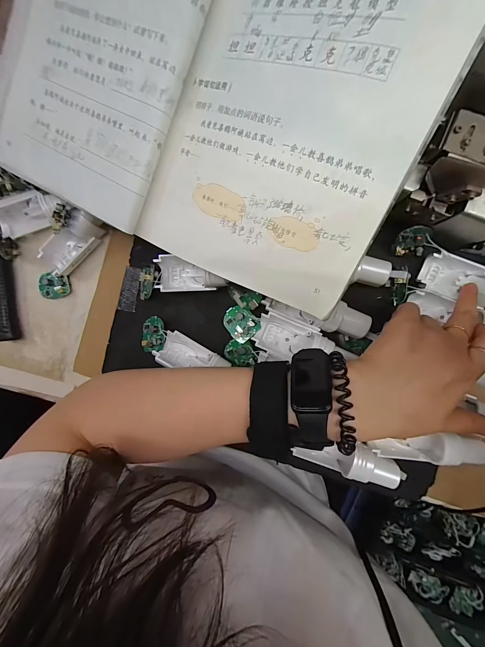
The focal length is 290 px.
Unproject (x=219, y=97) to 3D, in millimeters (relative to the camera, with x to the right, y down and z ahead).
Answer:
(-15, -153, 197)

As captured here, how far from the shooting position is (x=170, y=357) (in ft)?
0.931

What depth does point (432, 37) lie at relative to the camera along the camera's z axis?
0.462ft

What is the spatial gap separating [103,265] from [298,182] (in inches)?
8.76

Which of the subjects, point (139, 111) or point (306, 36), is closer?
point (306, 36)

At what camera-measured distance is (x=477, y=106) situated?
0.193m

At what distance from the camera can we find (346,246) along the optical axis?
0.185 m

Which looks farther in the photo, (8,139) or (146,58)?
(8,139)

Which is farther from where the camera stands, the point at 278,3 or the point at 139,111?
the point at 139,111

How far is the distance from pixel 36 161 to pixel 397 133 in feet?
0.889

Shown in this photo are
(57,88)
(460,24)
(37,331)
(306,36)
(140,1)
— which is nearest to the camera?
(460,24)

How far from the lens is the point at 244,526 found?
207 millimetres

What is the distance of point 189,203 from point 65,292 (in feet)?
0.618

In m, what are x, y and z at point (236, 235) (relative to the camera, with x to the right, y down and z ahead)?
(-0.004, -0.061, 0.202)

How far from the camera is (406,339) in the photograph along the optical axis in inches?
7.87

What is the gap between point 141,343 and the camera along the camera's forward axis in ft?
0.954

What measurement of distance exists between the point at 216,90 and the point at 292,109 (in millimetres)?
63

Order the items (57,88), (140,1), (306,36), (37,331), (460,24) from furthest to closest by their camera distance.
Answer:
(37,331) → (57,88) → (140,1) → (306,36) → (460,24)

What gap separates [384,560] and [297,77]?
2.709 feet

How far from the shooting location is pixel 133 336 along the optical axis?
0.970ft

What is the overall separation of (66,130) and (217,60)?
0.425 ft

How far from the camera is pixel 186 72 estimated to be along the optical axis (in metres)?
0.200

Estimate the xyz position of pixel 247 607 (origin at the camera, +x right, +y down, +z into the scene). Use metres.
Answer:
(0.003, 0.171, 0.176)
